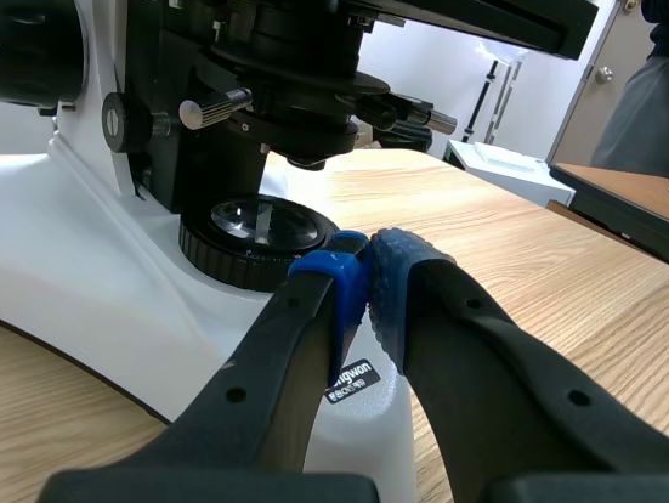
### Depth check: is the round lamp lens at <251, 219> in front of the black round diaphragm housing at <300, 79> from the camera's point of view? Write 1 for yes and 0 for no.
0

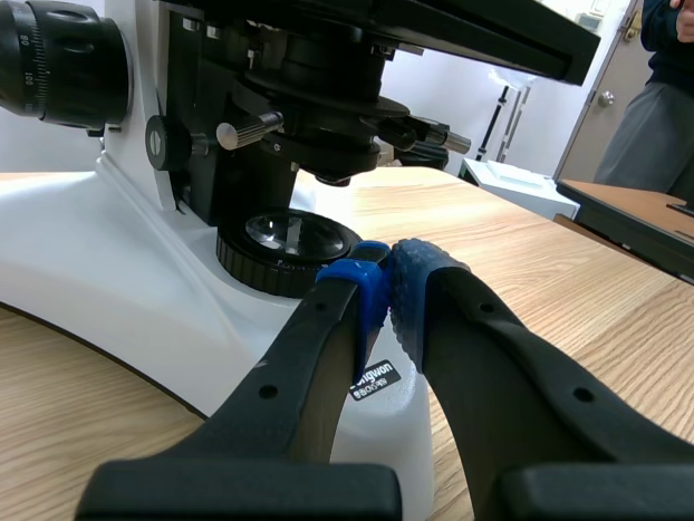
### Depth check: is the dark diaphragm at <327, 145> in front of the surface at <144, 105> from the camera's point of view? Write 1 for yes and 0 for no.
1

